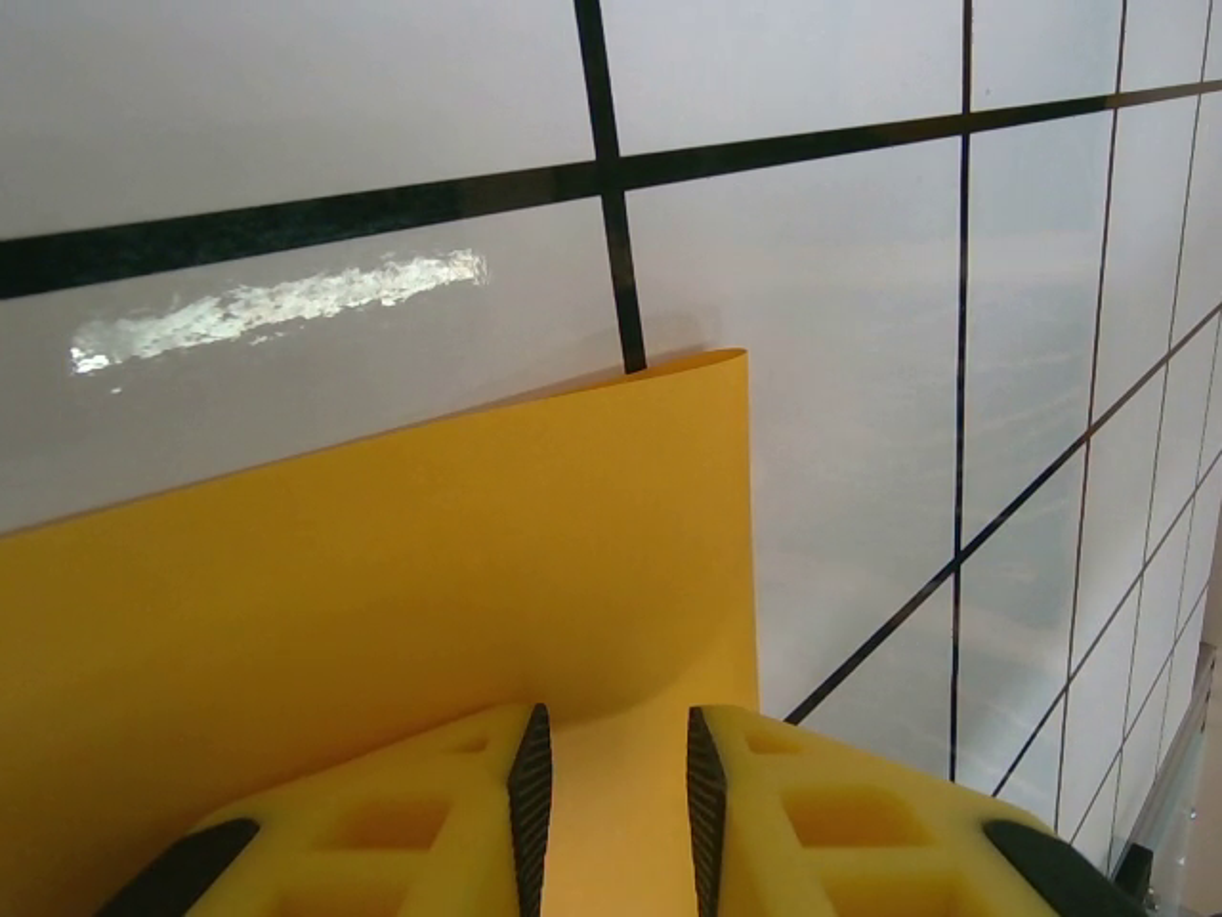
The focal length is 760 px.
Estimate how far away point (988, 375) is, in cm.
17.9
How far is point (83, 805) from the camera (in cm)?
6.2
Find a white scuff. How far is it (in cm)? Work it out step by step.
Location: (226, 316)
Endpoints: (70, 350), (484, 259)
Size in the image = sqrt((484 - 70)^2 + (350 - 259)^2) = 424 px
Real size: about 3.8 cm
Distance = focal length * real size / size in the image = 760 * 3.8 / 424 = 6.8 cm
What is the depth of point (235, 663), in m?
0.069
